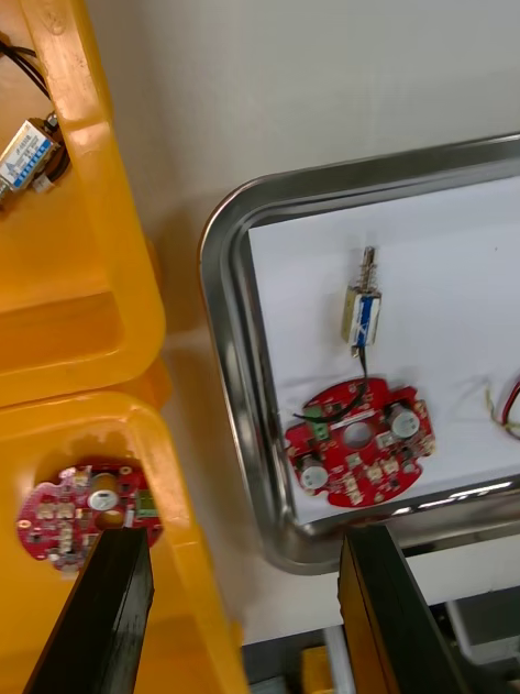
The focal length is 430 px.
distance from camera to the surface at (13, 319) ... 21.5 centimeters
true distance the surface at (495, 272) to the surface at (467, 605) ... 30.1 centimeters
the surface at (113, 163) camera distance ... 13.8 centimeters
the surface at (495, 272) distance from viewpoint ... 24.6 centimeters
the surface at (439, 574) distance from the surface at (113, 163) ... 38.6 centimeters
